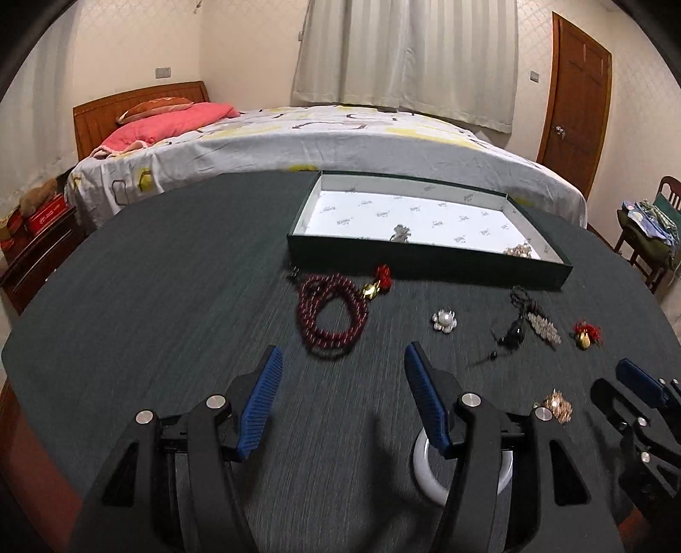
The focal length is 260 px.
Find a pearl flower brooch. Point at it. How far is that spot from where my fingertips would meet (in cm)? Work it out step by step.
Where the fingertips would meet: pixel (343, 352), depth ~ 13.1 cm
Pearl flower brooch: pixel (444, 319), depth ~ 19.7 cm
Ahead = object depth - fingertip depth = 19.7 - 13.1 = 6.6 cm
Right of the fingertips ~ 8.1 cm
Down from the fingertips ~ -0.7 cm
Distance = sqrt(ahead**2 + right**2 + down**2) = sqrt(6.6**2 + 8.1**2 + (-0.7)**2) = 10.5 cm
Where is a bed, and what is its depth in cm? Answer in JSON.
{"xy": [340, 141], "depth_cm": 54.9}
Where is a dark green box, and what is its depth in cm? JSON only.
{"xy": [425, 255], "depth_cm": 22.8}
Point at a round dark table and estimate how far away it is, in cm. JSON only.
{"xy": [170, 297], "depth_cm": 21.2}
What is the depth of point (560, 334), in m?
0.188
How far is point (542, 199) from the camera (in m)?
0.524
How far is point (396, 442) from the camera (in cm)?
13.1
